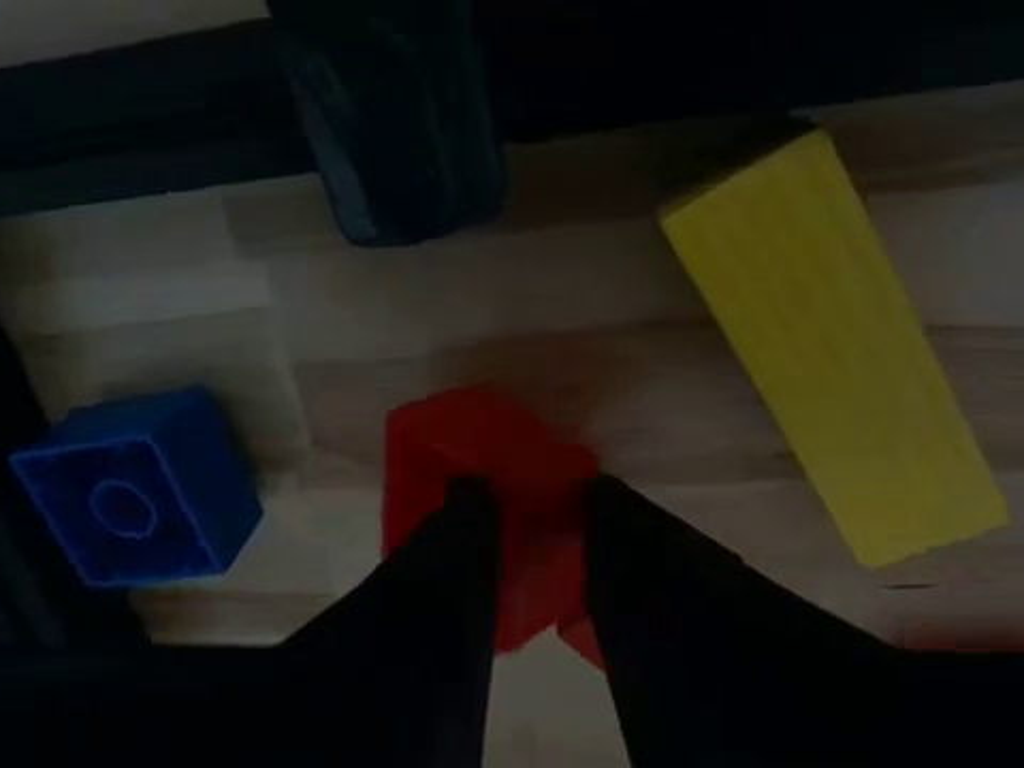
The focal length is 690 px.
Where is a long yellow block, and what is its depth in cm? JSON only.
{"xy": [833, 340], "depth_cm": 10.0}
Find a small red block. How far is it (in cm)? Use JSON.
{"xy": [532, 453], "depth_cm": 12.0}
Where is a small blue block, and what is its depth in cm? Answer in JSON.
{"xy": [133, 508], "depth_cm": 12.9}
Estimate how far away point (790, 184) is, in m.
0.092
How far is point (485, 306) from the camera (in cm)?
12.1
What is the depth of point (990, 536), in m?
0.126
